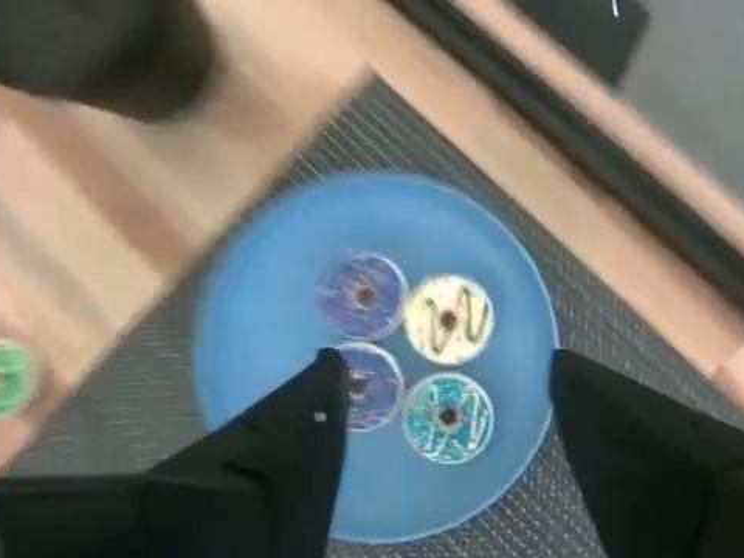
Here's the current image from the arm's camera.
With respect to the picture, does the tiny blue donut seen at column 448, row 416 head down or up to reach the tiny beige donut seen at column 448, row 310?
up
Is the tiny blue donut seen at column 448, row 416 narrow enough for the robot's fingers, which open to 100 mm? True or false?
true
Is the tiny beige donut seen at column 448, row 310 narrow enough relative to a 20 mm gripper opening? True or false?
false
